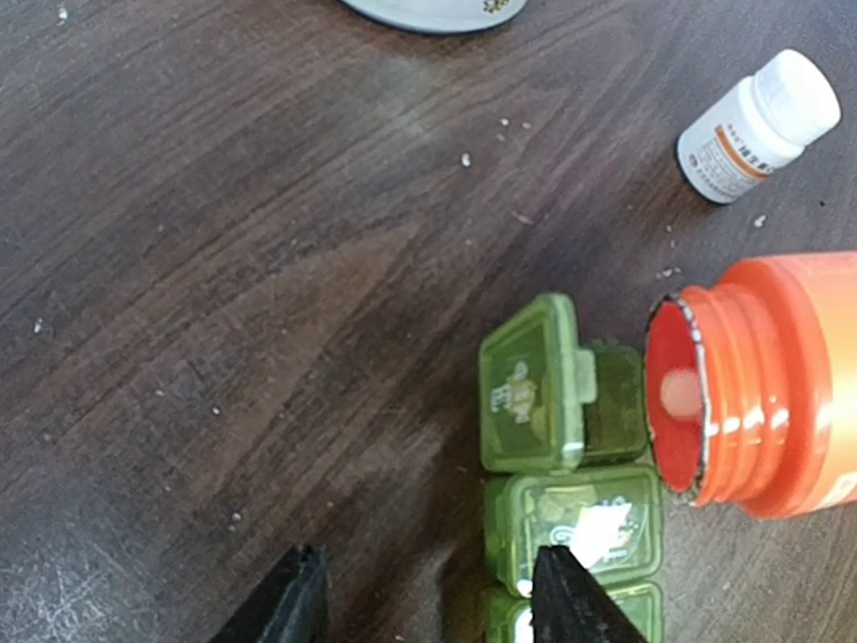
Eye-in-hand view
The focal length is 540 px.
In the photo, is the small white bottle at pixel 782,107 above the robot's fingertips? Yes.
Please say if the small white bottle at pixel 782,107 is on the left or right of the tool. Right.
